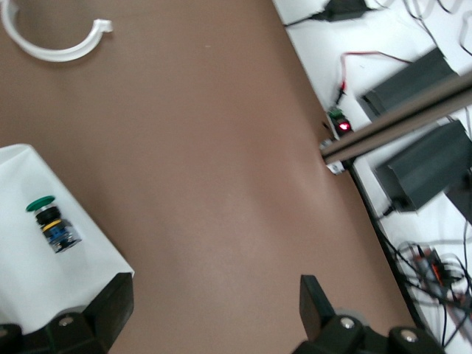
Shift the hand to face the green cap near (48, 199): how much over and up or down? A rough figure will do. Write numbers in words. ten inches left / zero inches up
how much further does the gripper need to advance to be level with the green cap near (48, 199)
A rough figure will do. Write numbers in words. nine inches
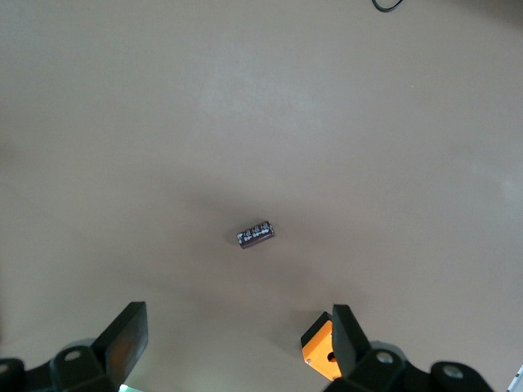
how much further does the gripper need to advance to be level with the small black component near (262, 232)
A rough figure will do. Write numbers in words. fifteen inches
